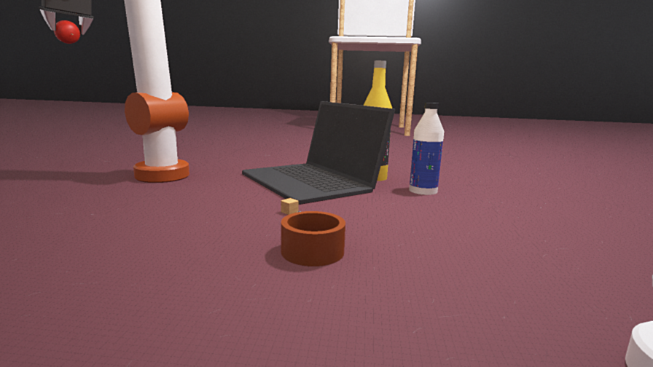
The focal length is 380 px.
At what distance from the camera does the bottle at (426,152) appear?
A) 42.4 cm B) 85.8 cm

B

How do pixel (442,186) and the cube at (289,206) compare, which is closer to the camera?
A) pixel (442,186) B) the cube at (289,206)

B

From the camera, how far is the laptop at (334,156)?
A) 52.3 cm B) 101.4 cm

B

